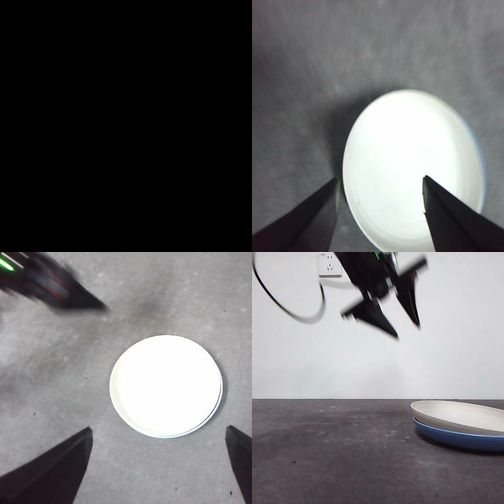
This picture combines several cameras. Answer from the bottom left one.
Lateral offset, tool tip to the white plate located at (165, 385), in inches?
Right by 0.5 inches
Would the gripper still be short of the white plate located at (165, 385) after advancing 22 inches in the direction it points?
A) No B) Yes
A) No
